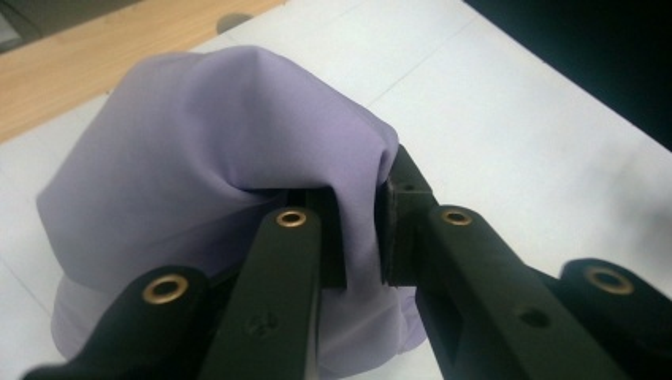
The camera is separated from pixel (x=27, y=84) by 11.2 inches.
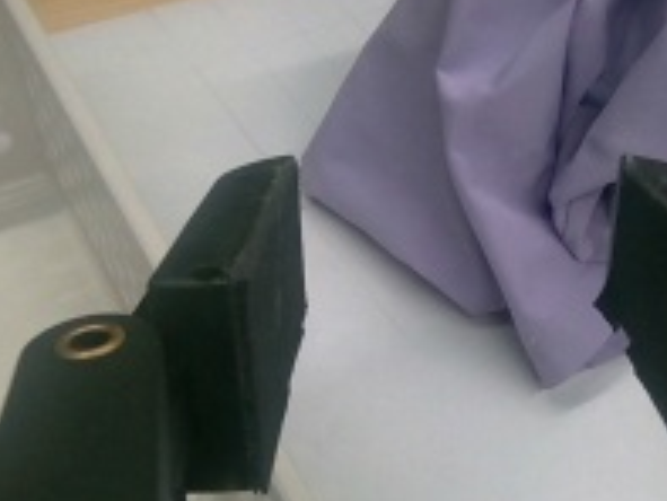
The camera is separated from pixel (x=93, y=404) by 2.8 inches.
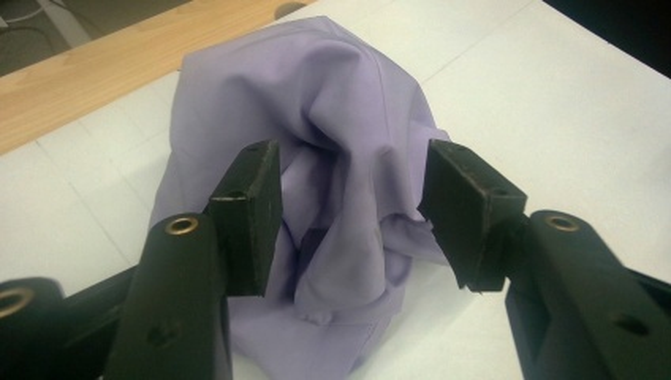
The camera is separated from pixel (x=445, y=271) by 9.7 inches.
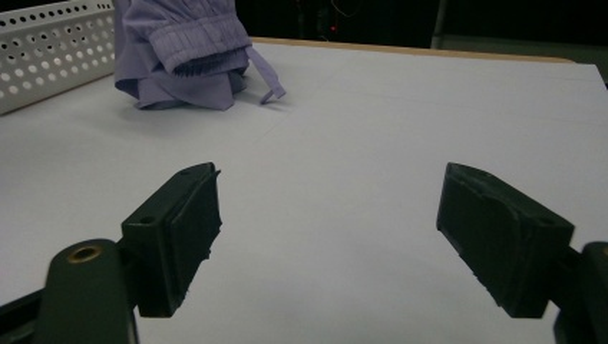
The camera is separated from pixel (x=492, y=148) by 9.6 inches.
